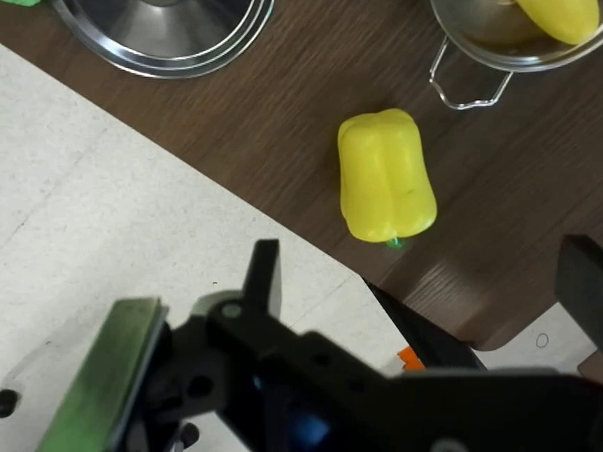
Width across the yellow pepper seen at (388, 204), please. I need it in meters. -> 0.043 meters
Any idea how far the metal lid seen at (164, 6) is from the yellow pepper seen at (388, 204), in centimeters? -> 13.6 centimeters
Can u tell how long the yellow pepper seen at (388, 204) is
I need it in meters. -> 0.064 meters
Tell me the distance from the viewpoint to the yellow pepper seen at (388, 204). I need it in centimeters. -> 24.9 centimeters
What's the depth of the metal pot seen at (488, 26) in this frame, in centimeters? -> 24.5 centimeters
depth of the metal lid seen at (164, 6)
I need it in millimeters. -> 229 millimeters
